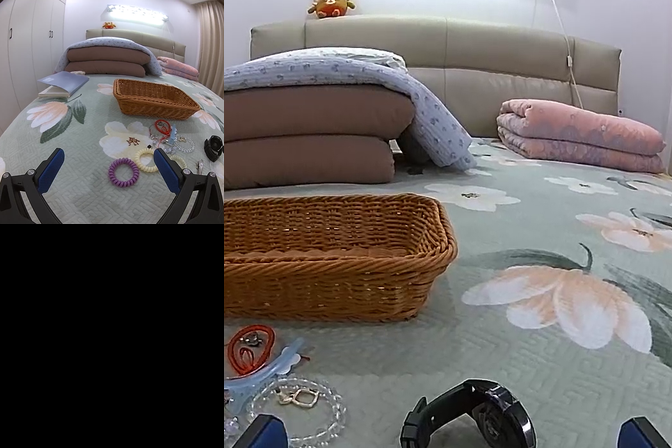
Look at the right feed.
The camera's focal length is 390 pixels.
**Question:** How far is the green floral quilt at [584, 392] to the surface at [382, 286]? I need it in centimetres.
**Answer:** ~15.5 cm

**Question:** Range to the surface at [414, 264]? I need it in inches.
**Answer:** ~10.2 in

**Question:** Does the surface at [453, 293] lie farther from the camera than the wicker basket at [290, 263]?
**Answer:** Yes

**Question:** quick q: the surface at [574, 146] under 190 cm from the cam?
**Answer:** Yes

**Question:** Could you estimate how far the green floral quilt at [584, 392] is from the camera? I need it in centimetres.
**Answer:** ~22.5 cm

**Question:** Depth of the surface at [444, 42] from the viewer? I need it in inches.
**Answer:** ~67.9 in

